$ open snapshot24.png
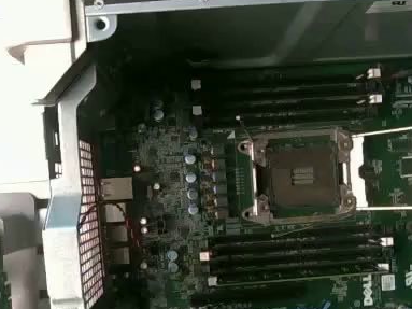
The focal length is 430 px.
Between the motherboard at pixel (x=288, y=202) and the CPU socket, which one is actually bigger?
The motherboard.
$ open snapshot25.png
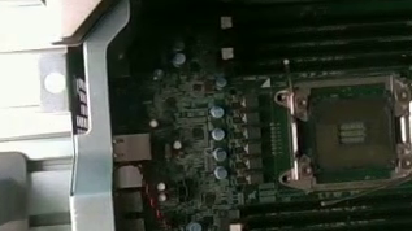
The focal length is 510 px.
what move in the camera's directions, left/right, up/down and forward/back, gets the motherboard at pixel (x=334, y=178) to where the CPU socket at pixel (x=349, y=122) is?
Right 0.4 in, up 1.5 in, back 0.0 in.
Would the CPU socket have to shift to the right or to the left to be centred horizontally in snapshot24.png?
Left.
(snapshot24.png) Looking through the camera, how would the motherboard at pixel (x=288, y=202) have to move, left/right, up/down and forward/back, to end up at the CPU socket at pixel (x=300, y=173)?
Right 0.4 in, up 0.9 in, back 0.0 in.
